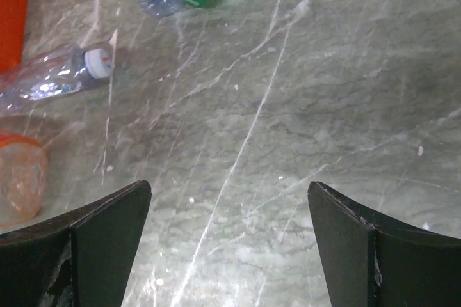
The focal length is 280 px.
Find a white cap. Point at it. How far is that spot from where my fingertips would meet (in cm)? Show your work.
Where the fingertips would meet: pixel (229, 187), depth: about 14.9 cm
White cap: pixel (98, 62), depth: about 31.0 cm
Forward = object depth - fingertip depth = 31.0 - 14.9 = 16.1 cm
Right of the fingertips: about -15.4 cm
Down from the fingertips: about -12.0 cm
Total distance = sqrt(forward^2 + right^2 + down^2) = sqrt(16.1^2 + (-15.4)^2 + (-12.0)^2) = 25.3 cm
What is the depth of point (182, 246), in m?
0.296
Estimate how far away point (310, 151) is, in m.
0.274
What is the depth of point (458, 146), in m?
0.243
